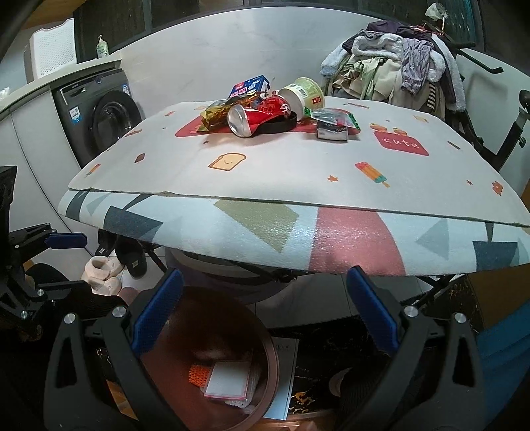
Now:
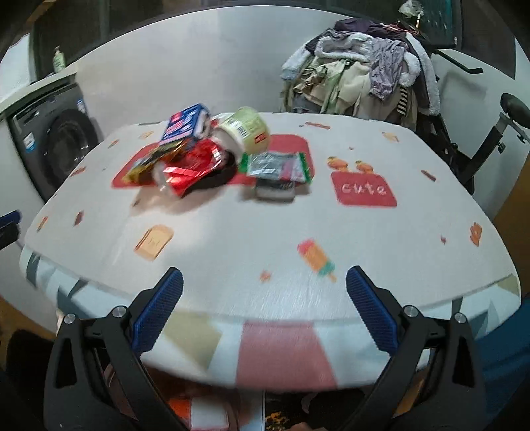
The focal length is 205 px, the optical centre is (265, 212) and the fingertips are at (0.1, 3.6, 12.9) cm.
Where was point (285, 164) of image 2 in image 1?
[339, 117]
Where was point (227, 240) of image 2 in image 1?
[296, 159]
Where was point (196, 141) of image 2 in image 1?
[262, 100]
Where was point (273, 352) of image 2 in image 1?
[346, 228]
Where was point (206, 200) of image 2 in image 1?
[273, 138]
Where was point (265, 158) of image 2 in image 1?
[323, 111]
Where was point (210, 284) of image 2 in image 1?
[285, 183]
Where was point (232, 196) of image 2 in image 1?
[296, 137]
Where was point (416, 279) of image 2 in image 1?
[450, 199]
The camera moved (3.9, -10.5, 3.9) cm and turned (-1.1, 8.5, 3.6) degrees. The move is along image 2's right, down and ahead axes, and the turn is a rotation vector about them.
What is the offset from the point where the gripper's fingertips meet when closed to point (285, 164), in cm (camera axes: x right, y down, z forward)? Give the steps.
Same point in image 1: (339, 117)
Lens distortion: too large to triangulate
Estimated depth ≈ 26.6 cm
Right of the camera = (x − centre x) × depth / focal length = (285 − 265) × 26.6 / 205 = 2.6 cm
Down from the camera = (y − centre y) × depth / focal length = (164 − 212) × 26.6 / 205 = -6.2 cm
From the fingertips = (right, down, depth) − fingertips = (2.6, -6.2, 26.6) − (0.1, 3.6, 12.9) = (2.5, -9.8, 13.7) cm
Would closing now pinch that exact spot? no
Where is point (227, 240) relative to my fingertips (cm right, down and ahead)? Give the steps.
Same point in image 1: (296, 159)
Lens distortion: small
Corrected for the turn = (296, 159) rotated by (1.1, -8.5, -3.6) degrees = (262, 154)
Parallax in y = 154 − 240 = -86 px
Pixels from centre = 154 − 212 = -58 px
Depth = (focal length × move down − pixels from centre × move ahead) / parallax = (205 × (-10.5) − (-58) × 3.9) / (-86) = (-2152.5 − (-226.2)) / (-86) = -1926.3 / (-86) = 22.4 cm
Right of the camera = (x − centre x) × depth / focal length = (227 − 265) × 22.4 / 205 = -4.2 cm
Down from the camera = (y − centre y) × depth / focal length = (240 − 212) × 22.4 / 205 = 3.1 cm
From the fingertips = (right, down, depth) − fingertips = (-4.2, 3.1, 22.4) − (0.1, 3.6, 12.9) = (-4.3, -0.5, 9.5) cm
Would closing now pinch that exact spot? no
